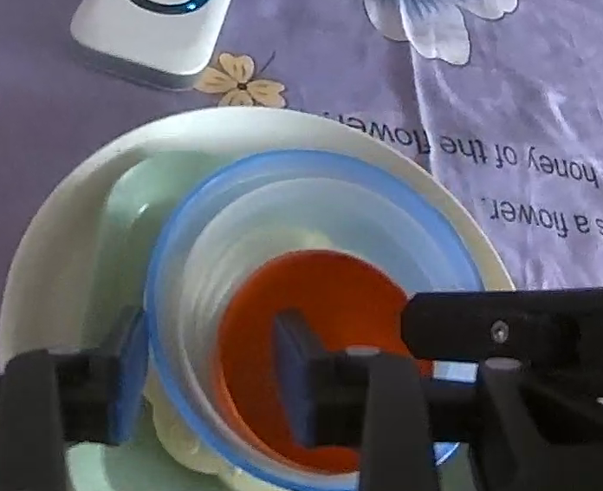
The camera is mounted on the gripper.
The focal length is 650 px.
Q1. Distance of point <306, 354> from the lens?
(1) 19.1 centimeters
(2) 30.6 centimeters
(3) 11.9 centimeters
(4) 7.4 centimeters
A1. (3)

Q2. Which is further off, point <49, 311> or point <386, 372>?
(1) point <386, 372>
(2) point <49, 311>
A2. (2)

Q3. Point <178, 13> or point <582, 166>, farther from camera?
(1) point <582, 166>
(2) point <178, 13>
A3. (1)

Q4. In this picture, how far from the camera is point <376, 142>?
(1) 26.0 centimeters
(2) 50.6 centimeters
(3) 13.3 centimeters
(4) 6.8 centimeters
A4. (1)

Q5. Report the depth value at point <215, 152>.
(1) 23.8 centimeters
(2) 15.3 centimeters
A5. (1)

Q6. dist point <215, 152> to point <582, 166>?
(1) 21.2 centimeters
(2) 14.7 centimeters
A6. (1)

